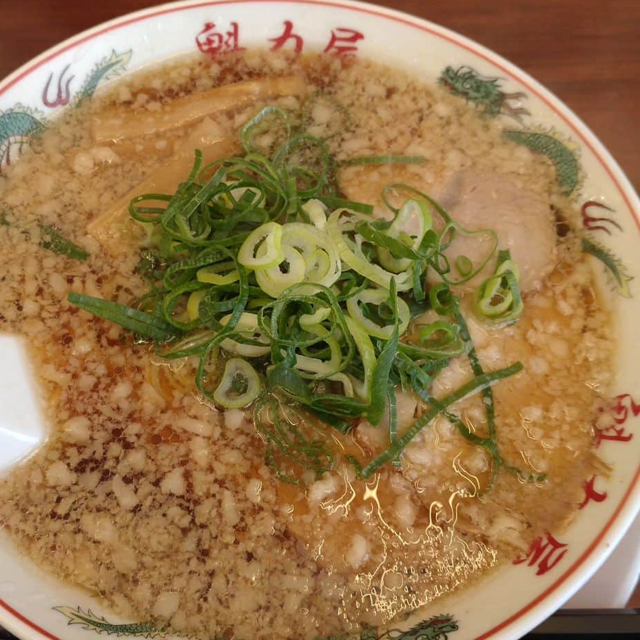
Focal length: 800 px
Q: What's the real length of the bamboo shoot strip at (192, 109), longest dimension?
A: Roughly 64 millimetres.
Q: To grasp the sliced scallion ring at (238, 385), what opening width is needed?
A: Roughly 12 millimetres.
Q: So how far away from us is the sliced scallion ring at (238, 385) in this picture?
A: Roughly 199 millimetres.
Q: Depth estimate for the bamboo shoot strip at (192, 109), please.
A: Roughly 237 millimetres.
